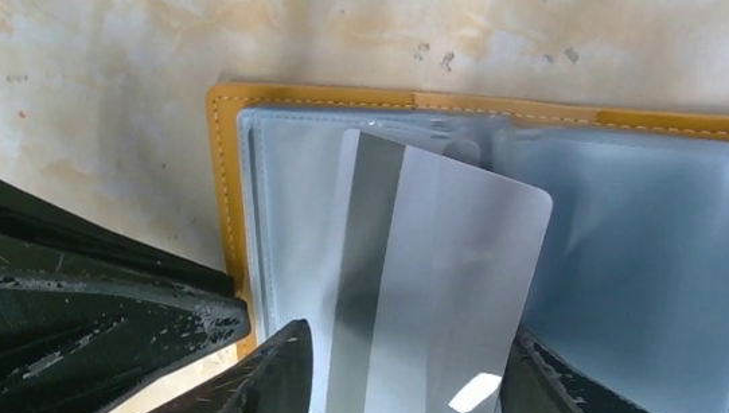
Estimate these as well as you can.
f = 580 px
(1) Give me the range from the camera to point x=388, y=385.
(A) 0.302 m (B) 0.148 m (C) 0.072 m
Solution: (B) 0.148 m
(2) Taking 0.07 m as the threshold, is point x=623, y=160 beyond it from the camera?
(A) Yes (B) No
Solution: (A) Yes
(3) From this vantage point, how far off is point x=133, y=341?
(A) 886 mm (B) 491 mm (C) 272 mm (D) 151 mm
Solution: (D) 151 mm
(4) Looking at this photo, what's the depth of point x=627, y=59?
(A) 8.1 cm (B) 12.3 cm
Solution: (B) 12.3 cm
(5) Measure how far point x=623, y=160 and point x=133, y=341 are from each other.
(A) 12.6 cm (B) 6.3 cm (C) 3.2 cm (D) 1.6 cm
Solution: (A) 12.6 cm
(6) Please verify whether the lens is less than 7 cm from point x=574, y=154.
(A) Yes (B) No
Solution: (B) No
